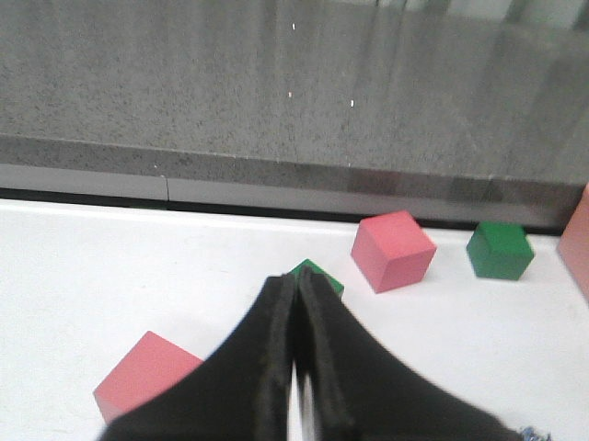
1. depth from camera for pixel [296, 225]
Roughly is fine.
56 cm
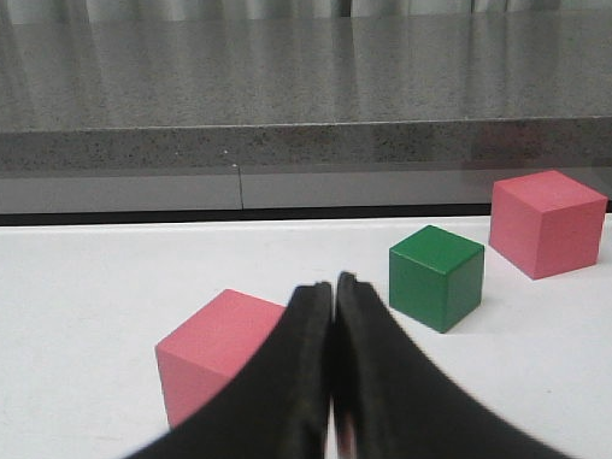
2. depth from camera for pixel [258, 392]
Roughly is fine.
8 cm
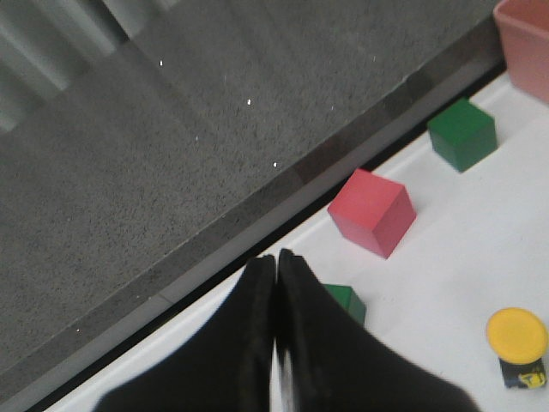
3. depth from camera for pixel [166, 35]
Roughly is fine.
85 cm
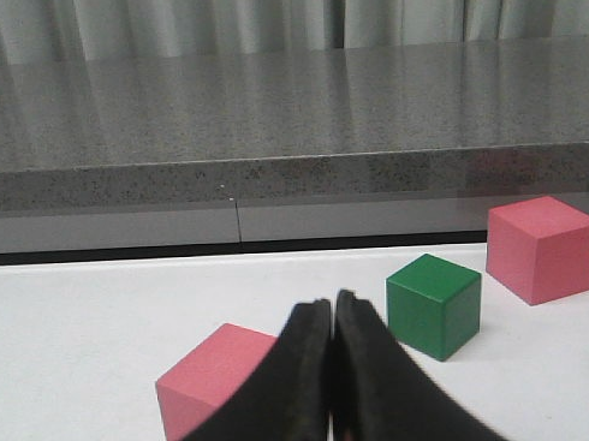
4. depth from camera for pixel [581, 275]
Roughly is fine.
46 cm
